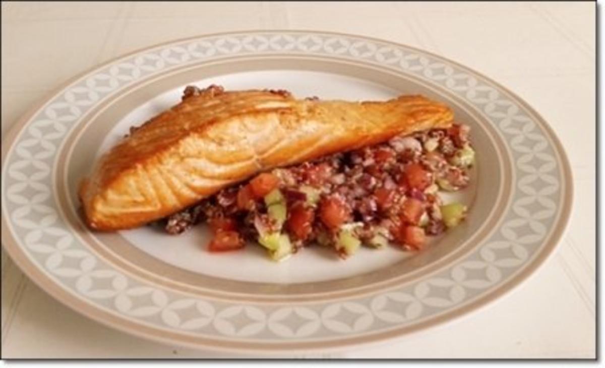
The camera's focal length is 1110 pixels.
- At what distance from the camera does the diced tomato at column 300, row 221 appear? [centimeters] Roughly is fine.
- Around 49 cm
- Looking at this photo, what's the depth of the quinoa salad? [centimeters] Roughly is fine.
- Around 50 cm
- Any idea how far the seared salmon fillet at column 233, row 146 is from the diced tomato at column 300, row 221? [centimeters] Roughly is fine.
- Around 5 cm
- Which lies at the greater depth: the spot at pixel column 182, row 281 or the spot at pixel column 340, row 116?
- The spot at pixel column 340, row 116
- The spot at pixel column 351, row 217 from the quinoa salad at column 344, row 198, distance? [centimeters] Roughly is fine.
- Around 1 cm
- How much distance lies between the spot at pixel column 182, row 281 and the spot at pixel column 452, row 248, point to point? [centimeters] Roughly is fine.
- Around 12 cm
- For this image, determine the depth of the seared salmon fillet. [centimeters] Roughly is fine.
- Around 51 cm
